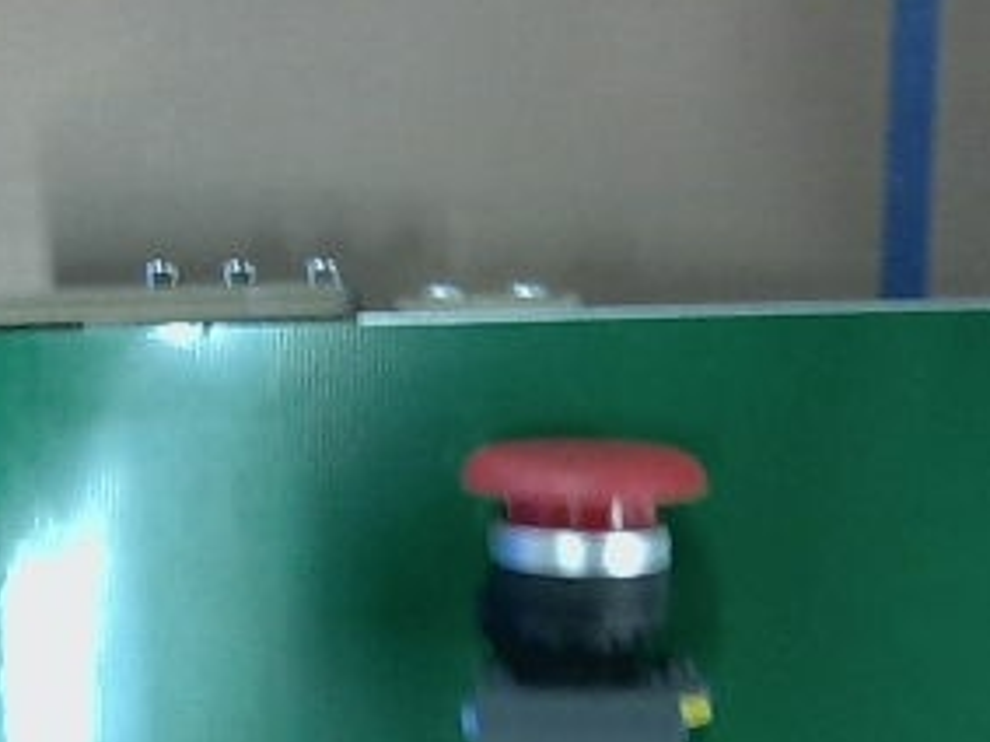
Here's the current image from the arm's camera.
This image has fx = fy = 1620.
the red-capped button end-to-end length:
42 mm
the red-capped button depth:
274 mm
the red-capped button measured width:
15 mm
